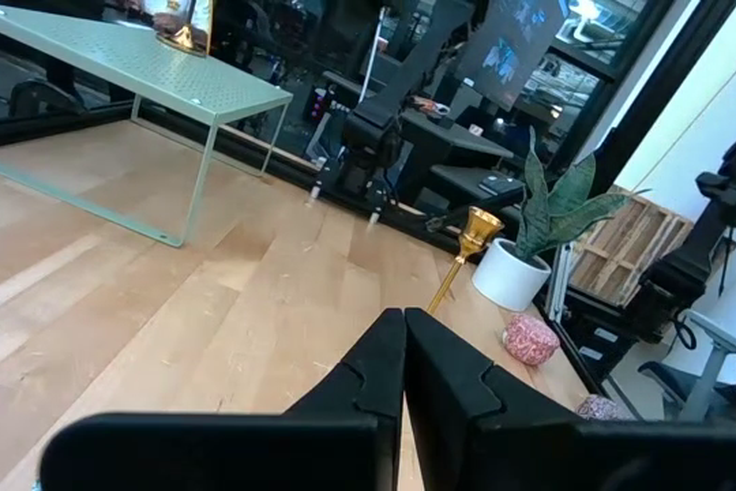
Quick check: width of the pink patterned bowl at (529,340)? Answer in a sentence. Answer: The true width of the pink patterned bowl at (529,340) is 5.8 cm.
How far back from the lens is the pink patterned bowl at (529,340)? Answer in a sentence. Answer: The photo places the pink patterned bowl at (529,340) at a depth of 51.8 cm.
